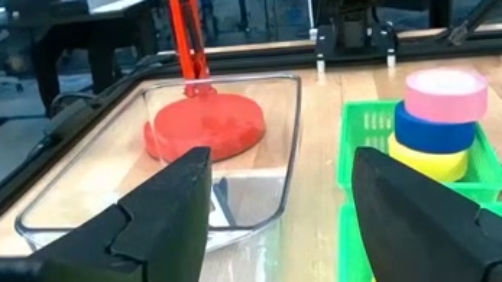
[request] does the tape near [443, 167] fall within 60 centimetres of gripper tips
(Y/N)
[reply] Y.
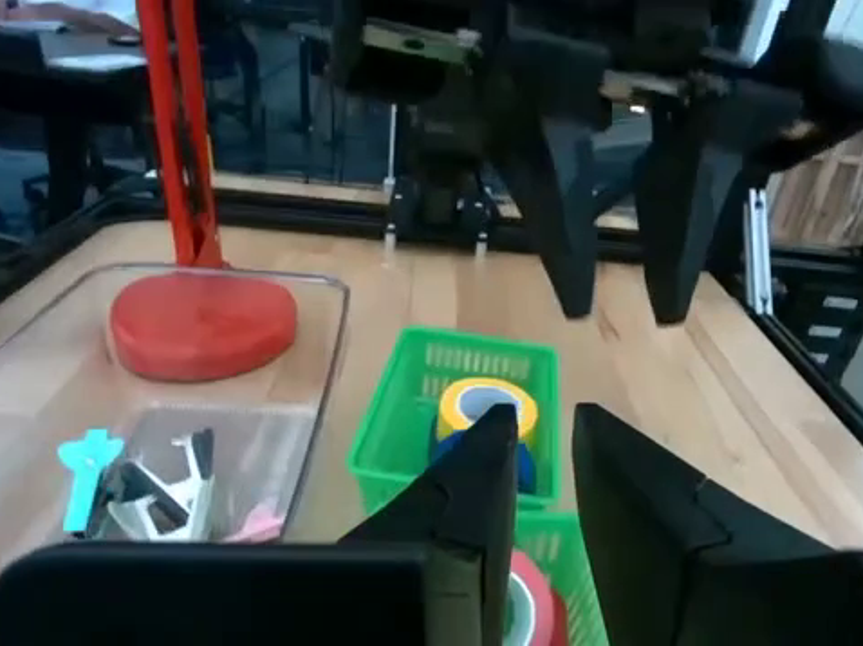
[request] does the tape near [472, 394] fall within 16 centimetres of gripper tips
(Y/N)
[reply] N.
